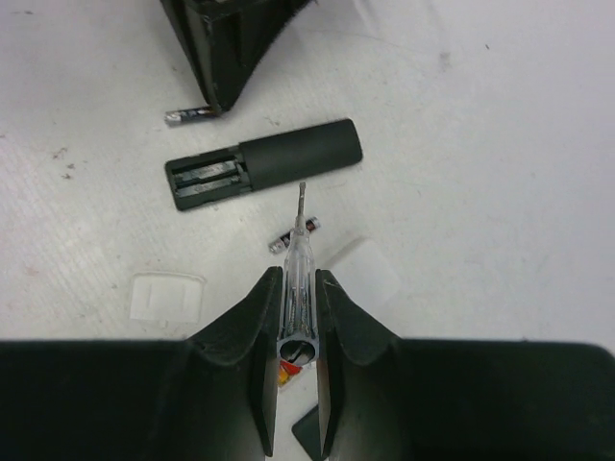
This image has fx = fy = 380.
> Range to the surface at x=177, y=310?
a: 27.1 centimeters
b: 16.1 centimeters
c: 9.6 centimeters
a
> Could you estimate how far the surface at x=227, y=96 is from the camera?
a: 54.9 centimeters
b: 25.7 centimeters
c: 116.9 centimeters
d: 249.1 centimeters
b
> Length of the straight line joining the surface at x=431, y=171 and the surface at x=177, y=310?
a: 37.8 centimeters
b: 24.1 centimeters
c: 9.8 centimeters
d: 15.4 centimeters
b
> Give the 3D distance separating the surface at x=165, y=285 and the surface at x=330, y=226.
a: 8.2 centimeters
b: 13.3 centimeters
b
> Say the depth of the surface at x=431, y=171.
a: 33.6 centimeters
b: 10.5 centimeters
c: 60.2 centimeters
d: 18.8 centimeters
a
